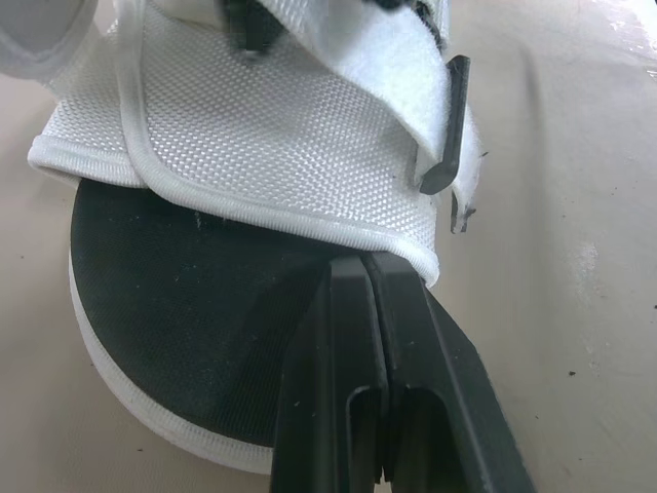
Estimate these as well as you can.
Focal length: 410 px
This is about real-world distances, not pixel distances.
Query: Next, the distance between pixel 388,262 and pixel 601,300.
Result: 0.097 metres
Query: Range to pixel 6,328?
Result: 0.111 metres
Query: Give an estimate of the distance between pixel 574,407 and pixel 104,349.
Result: 0.123 metres
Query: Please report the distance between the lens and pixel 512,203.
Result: 0.161 metres
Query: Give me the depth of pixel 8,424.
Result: 0.095 metres
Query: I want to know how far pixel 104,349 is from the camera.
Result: 0.091 metres
